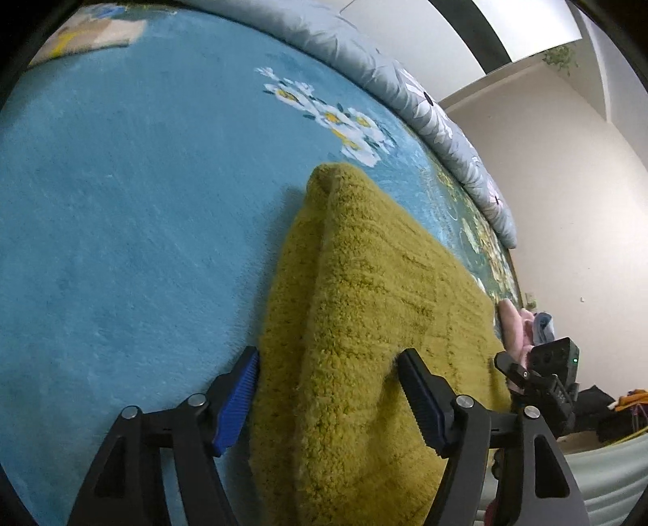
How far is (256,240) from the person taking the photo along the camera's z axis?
0.449ft

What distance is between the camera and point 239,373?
89mm

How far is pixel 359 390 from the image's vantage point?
0.09 meters

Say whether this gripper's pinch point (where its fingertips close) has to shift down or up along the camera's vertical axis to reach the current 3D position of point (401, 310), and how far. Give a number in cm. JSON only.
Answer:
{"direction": "up", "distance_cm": 2.1}

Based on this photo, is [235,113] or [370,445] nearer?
[370,445]

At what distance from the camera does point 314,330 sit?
9.4 cm

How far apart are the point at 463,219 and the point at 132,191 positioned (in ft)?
1.85

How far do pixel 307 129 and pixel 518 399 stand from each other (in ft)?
1.32

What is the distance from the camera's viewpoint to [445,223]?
0.37 m

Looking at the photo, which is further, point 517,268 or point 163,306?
point 517,268

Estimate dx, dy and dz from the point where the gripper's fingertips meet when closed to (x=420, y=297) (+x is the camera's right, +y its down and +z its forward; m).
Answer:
(0.055, -0.026, 0.008)

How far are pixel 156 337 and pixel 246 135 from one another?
0.506 ft

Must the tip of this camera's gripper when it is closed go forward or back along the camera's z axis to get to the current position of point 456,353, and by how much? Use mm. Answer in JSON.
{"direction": "forward", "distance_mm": 27}

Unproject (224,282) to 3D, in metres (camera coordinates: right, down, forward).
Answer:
(-0.052, -0.001, 0.116)

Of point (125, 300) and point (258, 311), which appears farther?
point (258, 311)

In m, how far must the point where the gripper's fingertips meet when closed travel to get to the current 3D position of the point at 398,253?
0.07

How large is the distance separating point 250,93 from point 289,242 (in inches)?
6.73

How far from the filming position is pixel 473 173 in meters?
0.58

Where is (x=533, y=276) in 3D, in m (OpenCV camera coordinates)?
(1.811, -0.061, 1.619)

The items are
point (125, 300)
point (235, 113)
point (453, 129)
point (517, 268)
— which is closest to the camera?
point (125, 300)

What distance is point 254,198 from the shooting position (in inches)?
5.74

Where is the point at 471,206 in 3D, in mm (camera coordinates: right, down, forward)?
(420, -224, 610)

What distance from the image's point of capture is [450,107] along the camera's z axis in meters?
2.53

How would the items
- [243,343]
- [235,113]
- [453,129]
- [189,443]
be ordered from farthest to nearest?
[453,129] > [235,113] > [243,343] > [189,443]

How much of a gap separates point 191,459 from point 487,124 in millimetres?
3514

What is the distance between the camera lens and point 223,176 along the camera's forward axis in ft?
0.44
